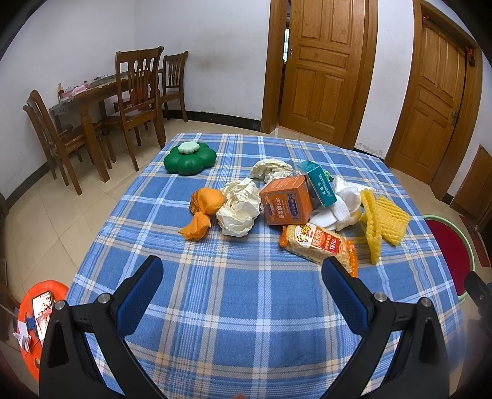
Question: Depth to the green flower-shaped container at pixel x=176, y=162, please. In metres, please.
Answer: 0.306 m

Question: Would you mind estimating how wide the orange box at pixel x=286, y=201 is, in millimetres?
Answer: 54 mm

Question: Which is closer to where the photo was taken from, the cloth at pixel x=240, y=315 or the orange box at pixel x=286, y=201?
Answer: the cloth

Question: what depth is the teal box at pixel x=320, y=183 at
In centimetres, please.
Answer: 20.6 cm

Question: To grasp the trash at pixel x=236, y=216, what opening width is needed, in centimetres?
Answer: 4.0 cm

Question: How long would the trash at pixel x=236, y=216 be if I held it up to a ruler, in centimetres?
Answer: 6.7 cm

